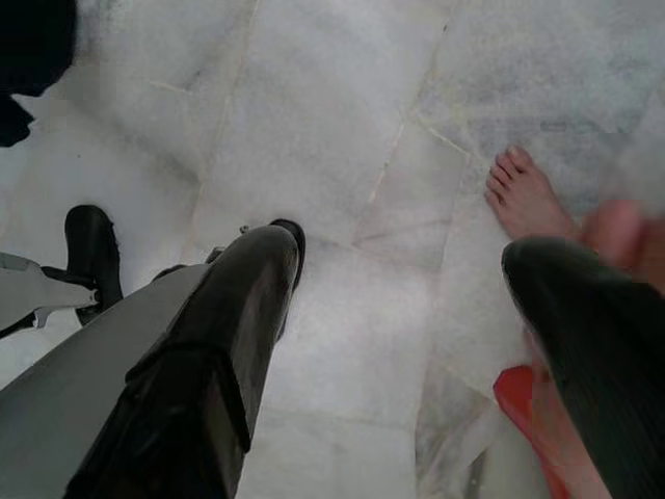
How far is the spot at <428, 278> from the spot at <542, 20>?
a. 798 millimetres
b. 400 millimetres
c. 1590 millimetres
b
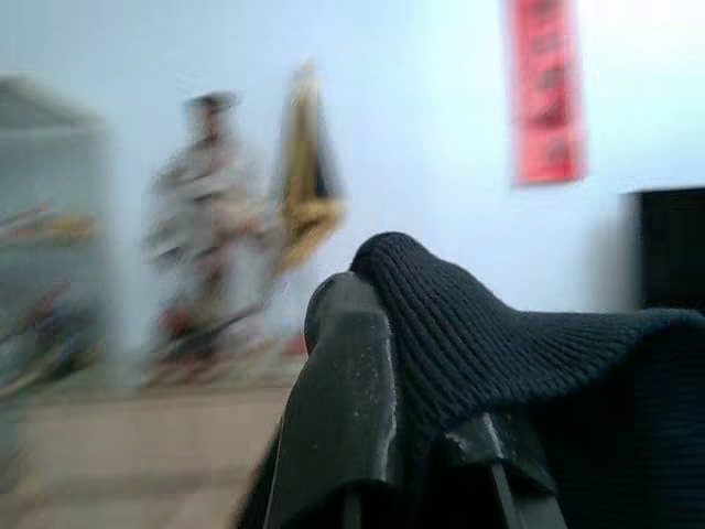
How far is the spot at <550, 401> from the spot at <611, 334> (millimeters)?
14 millimetres
